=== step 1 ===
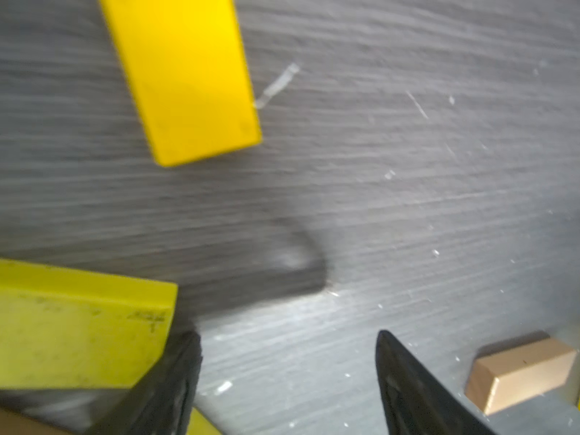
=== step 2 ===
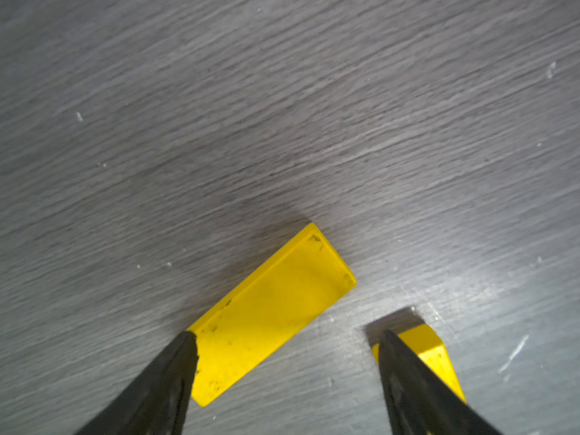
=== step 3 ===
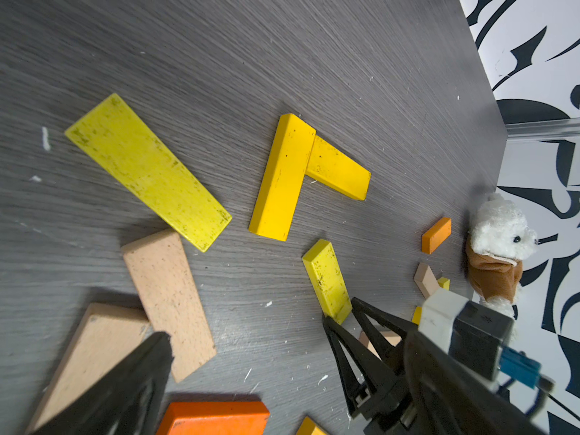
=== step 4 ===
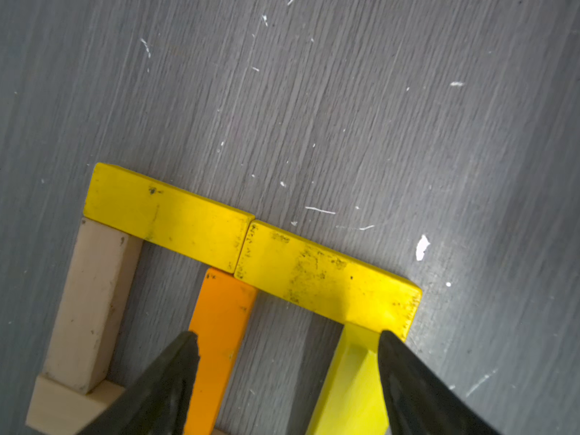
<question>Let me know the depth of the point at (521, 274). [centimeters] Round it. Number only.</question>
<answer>13</answer>
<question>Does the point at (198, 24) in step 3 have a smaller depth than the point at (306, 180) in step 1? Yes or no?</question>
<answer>no</answer>
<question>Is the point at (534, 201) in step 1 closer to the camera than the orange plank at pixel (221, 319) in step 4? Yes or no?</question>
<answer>no</answer>
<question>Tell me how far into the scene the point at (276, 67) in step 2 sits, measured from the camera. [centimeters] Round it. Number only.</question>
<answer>10</answer>
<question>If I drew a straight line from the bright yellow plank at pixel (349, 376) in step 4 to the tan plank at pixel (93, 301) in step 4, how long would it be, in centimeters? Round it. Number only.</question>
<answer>14</answer>
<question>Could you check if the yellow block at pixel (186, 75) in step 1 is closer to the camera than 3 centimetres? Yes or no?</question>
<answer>no</answer>
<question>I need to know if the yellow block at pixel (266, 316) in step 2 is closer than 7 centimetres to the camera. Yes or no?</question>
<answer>no</answer>
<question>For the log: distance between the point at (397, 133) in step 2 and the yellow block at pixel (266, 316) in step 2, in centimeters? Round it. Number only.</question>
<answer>9</answer>
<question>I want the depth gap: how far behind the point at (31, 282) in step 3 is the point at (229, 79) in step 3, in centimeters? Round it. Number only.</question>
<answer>5</answer>
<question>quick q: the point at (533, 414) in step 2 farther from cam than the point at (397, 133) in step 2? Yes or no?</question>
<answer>yes</answer>
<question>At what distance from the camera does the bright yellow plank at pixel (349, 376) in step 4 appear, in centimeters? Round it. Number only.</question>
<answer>12</answer>
